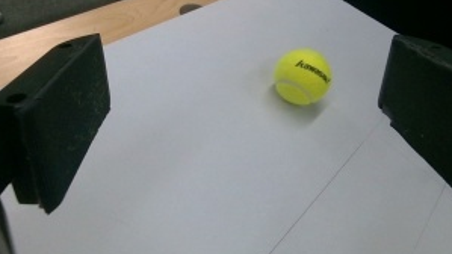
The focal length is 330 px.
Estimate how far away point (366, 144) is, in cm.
38.2
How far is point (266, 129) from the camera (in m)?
0.37
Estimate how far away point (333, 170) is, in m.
0.35
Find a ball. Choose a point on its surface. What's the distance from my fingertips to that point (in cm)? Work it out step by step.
Where the fingertips would meet: pixel (237, 66), depth ≈ 10.8 cm
Ball: pixel (304, 76), depth ≈ 36.2 cm
Ahead = object depth − fingertip depth = 36.2 − 10.8 = 25.4 cm
Right of the fingertips ≈ 8.5 cm
Down from the fingertips ≈ 0.0 cm
Total distance = √(ahead² + right² + down²) = √(25.4² + 8.5² + 0.0²) = 26.8 cm
